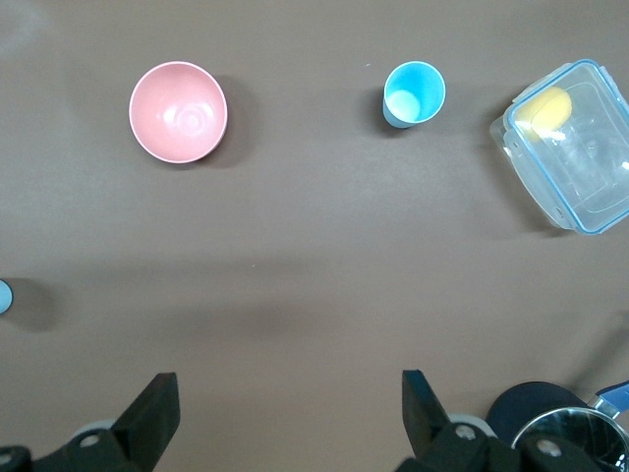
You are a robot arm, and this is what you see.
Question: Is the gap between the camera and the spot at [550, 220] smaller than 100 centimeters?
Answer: Yes

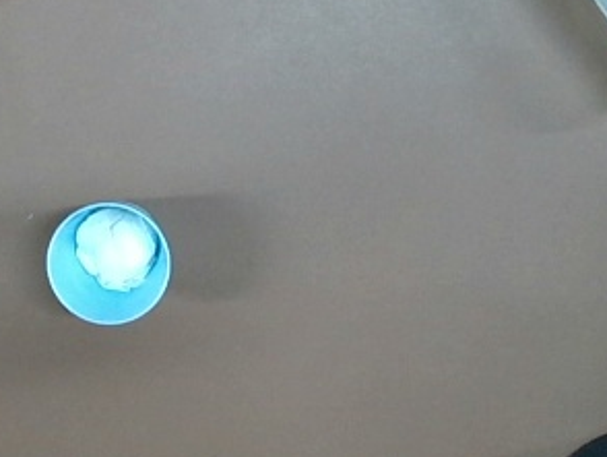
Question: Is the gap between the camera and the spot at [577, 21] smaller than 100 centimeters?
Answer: Yes

